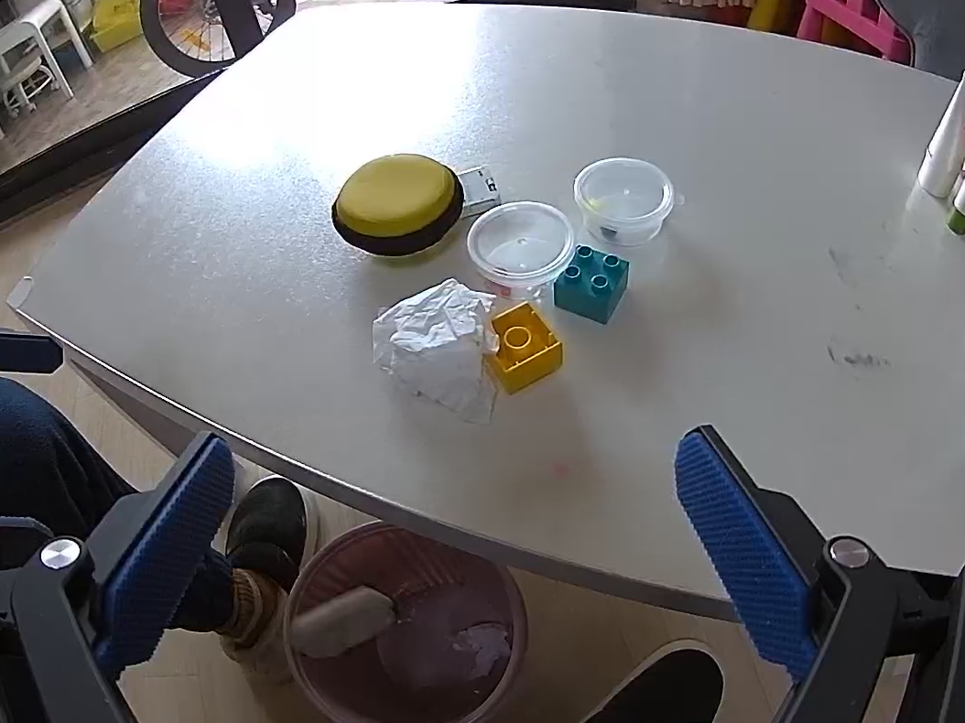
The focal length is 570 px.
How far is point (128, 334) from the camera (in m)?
0.346
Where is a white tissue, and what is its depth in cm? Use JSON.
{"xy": [433, 339], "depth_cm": 26.3}
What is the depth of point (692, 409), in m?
0.250
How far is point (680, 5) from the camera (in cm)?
136.0
